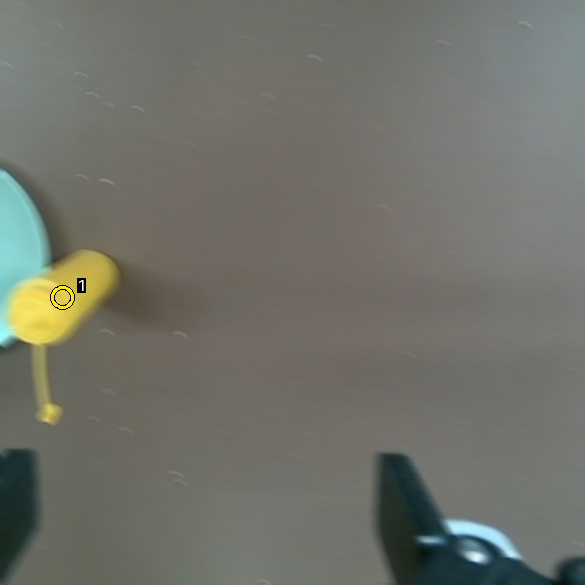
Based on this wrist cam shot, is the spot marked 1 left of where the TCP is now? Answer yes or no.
Yes.
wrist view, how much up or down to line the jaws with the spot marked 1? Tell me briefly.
2 mm up.
